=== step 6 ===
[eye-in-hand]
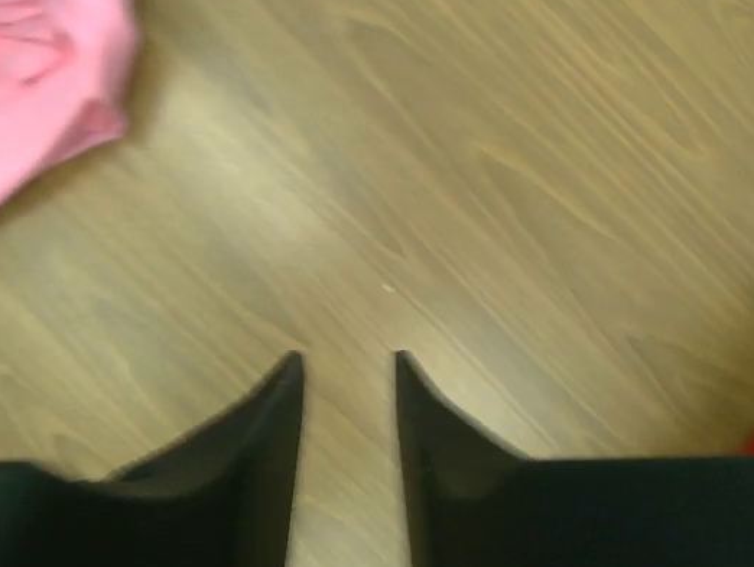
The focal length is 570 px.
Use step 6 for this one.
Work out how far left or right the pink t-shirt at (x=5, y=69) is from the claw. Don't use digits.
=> left one hundred eighty-two millimetres
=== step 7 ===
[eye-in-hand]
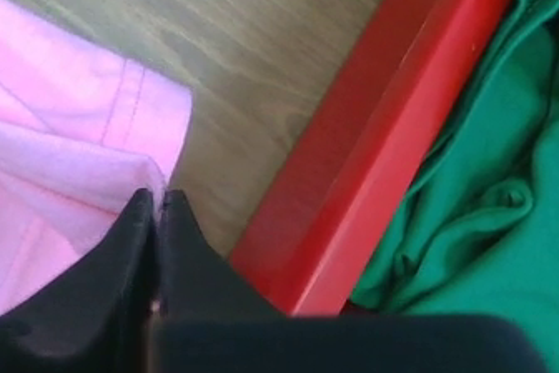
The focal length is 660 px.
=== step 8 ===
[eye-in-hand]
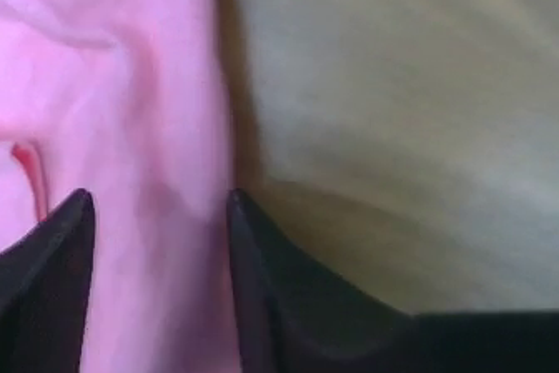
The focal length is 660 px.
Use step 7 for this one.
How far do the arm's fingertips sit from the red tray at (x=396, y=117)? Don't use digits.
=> sixty-nine millimetres
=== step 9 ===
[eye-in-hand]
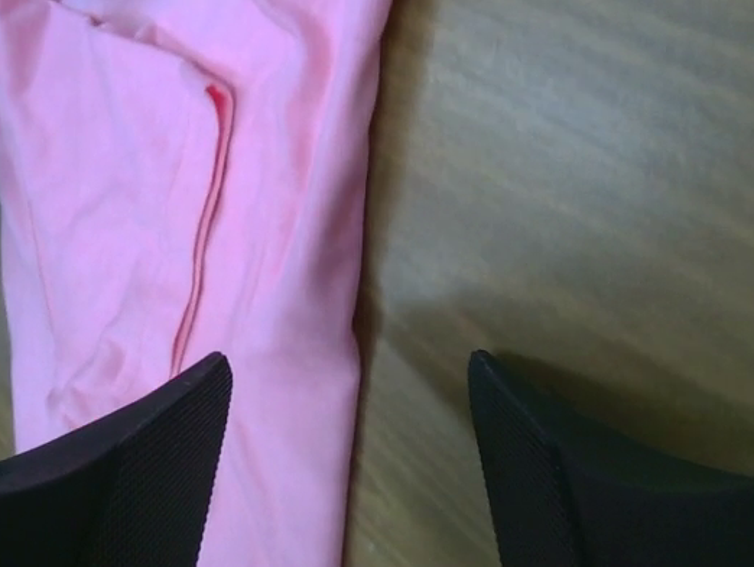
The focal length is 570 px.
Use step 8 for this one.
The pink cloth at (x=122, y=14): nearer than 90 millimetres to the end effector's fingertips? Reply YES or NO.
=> YES
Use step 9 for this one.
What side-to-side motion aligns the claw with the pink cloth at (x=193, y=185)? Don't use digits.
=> left fifty-seven millimetres
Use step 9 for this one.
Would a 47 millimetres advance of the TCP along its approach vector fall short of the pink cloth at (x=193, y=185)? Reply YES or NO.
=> YES
